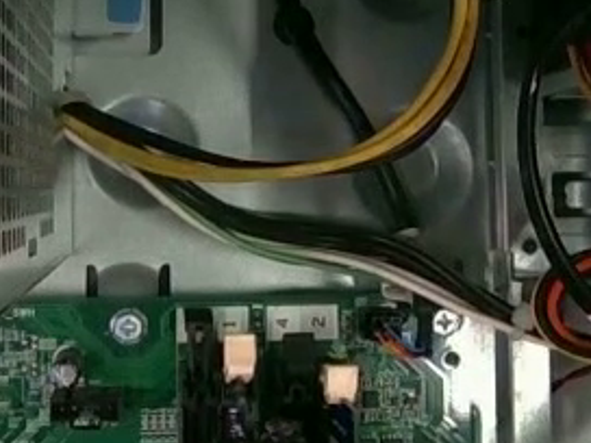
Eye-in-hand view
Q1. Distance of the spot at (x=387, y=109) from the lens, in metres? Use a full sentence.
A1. In this image, the depth of the spot at (x=387, y=109) is roughly 0.214 metres.

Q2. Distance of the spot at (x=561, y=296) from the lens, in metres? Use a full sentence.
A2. In this image, the depth of the spot at (x=561, y=296) is roughly 0.184 metres.

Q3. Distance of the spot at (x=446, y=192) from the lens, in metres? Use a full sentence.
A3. In this image, the depth of the spot at (x=446, y=192) is roughly 0.217 metres.

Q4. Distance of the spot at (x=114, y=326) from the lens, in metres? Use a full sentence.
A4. In this image, the depth of the spot at (x=114, y=326) is roughly 0.192 metres.

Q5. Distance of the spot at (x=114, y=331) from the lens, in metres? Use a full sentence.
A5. In this image, the depth of the spot at (x=114, y=331) is roughly 0.192 metres.

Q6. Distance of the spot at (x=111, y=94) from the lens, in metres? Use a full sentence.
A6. In this image, the depth of the spot at (x=111, y=94) is roughly 0.203 metres.

